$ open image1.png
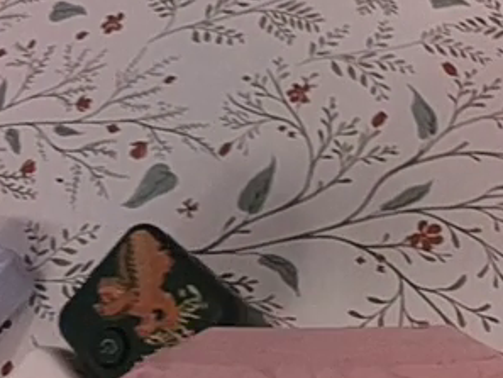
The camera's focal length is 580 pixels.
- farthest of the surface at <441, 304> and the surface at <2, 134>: the surface at <2, 134>
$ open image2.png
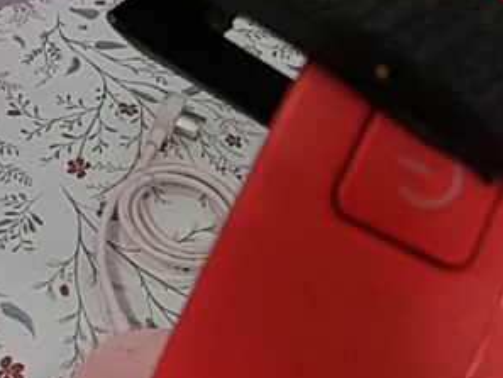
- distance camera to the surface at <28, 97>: 0.446 m
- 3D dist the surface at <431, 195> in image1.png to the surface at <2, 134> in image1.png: 0.272 m
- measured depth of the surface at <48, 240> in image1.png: 0.325 m
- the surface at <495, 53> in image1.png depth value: 0.299 m
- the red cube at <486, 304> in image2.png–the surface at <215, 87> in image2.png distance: 0.075 m
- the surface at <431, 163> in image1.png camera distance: 0.286 m
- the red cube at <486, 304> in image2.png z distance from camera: 0.042 m
